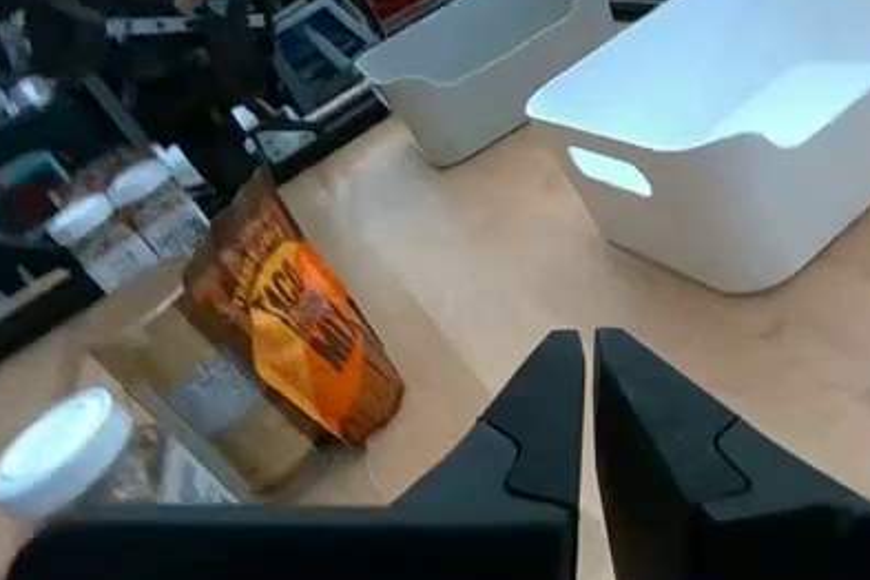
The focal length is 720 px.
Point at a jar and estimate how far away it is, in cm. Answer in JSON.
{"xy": [100, 240], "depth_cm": 50.0}
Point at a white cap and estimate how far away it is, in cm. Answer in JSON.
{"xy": [56, 459], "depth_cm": 22.3}
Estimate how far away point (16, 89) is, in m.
2.495
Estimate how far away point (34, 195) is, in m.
2.435
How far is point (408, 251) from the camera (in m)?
0.467
